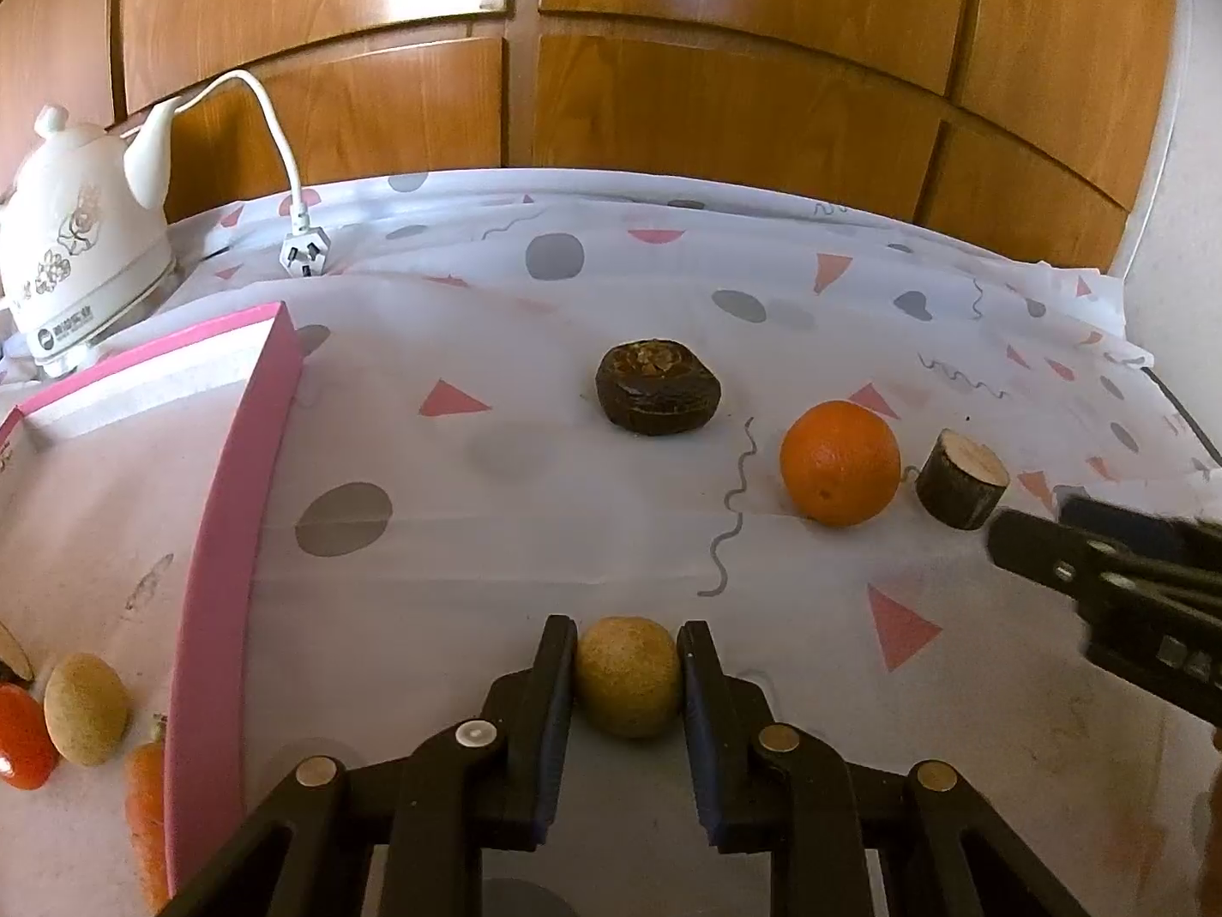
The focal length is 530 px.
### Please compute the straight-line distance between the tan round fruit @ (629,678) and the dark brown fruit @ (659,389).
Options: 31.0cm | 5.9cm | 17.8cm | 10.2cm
10.2cm

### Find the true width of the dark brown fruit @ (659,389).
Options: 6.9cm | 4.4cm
4.4cm

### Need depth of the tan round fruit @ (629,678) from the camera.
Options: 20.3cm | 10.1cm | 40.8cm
10.1cm

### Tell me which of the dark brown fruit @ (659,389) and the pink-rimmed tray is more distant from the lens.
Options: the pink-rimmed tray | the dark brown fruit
the dark brown fruit

